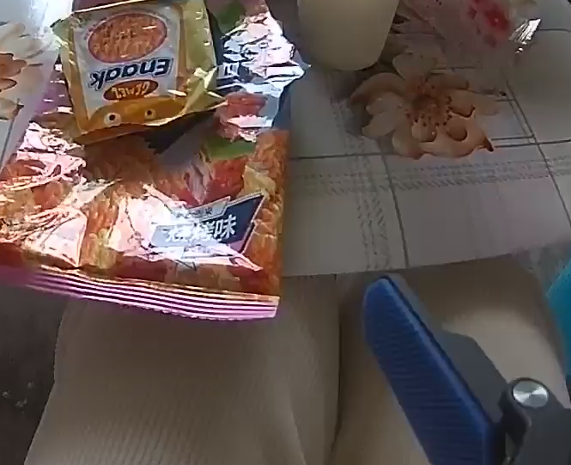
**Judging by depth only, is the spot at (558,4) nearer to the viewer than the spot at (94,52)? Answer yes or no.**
No

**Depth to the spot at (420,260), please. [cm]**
About 24 cm

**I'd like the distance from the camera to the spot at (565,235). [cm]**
About 25 cm

